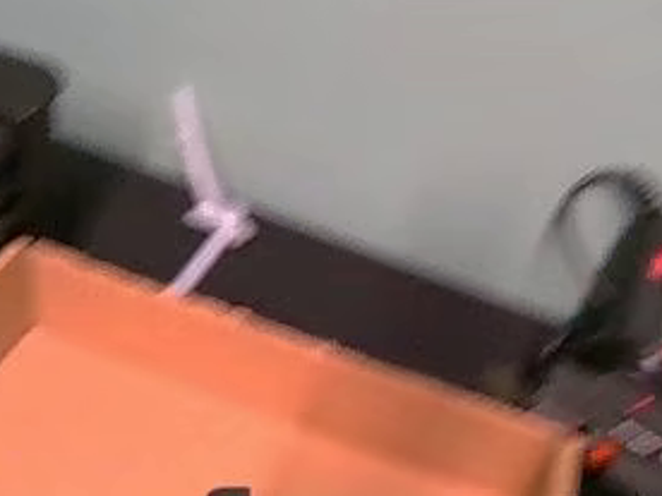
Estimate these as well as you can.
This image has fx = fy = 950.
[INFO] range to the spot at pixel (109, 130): 45 cm
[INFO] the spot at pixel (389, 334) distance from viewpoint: 38 cm
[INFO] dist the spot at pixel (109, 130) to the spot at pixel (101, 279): 14 cm
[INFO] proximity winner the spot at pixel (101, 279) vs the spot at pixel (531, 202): the spot at pixel (101, 279)
